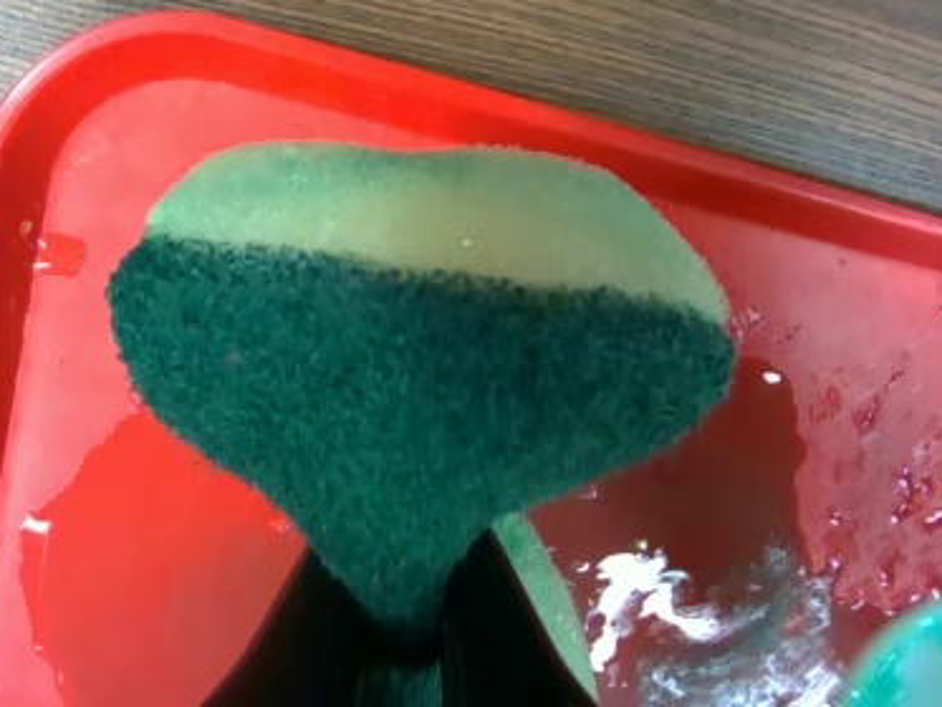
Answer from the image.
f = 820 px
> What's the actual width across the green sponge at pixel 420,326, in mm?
The green sponge at pixel 420,326 is roughly 44 mm across.
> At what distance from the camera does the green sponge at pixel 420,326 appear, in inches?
The z-distance from the camera to the green sponge at pixel 420,326 is 2.6 in.
